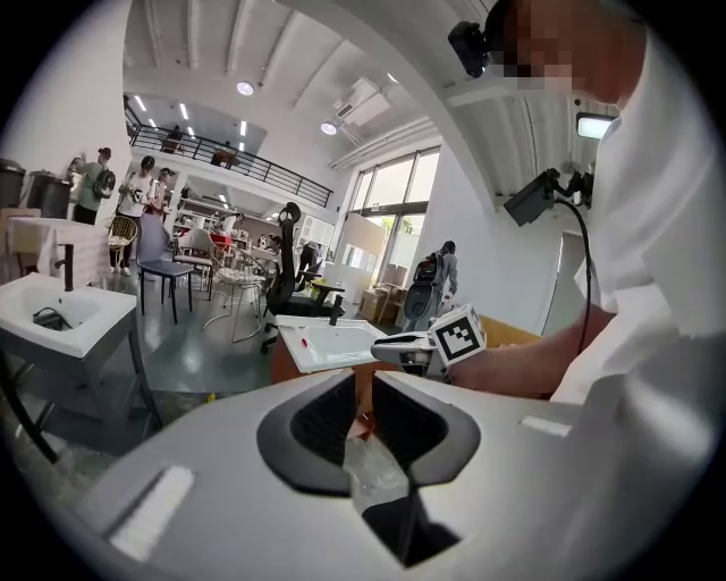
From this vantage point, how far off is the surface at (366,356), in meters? It's about 0.711m away.
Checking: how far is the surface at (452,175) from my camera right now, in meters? Around 2.880m.
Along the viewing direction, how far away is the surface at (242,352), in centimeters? 109.6cm or so.
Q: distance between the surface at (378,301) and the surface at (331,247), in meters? Around 3.390m.
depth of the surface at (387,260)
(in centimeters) That's 425.1cm.
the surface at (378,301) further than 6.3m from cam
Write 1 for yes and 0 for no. 0
